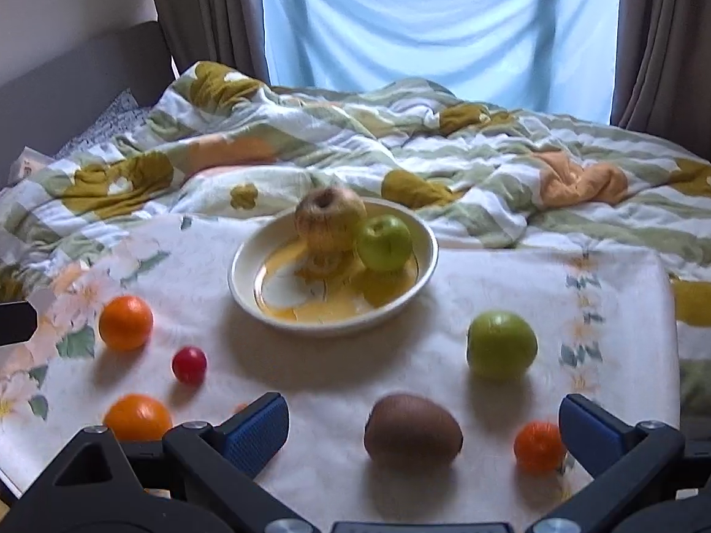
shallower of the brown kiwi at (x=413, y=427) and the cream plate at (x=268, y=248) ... the brown kiwi
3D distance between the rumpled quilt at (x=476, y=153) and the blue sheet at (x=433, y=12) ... 724 mm
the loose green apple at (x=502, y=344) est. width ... 52 mm
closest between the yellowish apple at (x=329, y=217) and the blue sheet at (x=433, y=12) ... the yellowish apple
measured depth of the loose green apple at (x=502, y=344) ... 325 mm
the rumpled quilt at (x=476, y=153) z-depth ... 1054 mm
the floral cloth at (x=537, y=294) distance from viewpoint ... 421 mm
